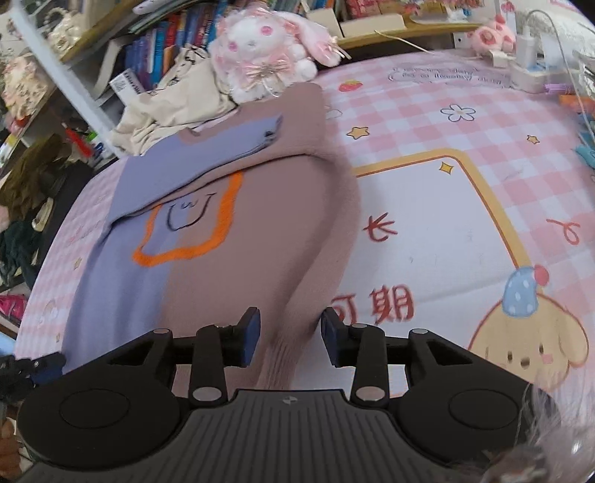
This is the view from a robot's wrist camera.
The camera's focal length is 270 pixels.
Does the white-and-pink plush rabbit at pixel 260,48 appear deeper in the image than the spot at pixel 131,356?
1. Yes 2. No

1

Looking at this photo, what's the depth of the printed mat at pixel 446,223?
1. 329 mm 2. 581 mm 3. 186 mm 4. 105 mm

3

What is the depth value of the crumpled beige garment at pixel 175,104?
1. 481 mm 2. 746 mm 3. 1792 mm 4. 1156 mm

1

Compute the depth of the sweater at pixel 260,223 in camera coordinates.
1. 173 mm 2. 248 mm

2

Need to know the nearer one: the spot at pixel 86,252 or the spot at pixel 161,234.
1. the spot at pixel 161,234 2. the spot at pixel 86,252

1

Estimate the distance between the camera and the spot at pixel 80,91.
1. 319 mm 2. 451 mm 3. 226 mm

2

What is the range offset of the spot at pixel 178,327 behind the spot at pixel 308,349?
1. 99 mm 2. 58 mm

2

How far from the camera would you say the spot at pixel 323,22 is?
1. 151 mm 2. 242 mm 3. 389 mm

3

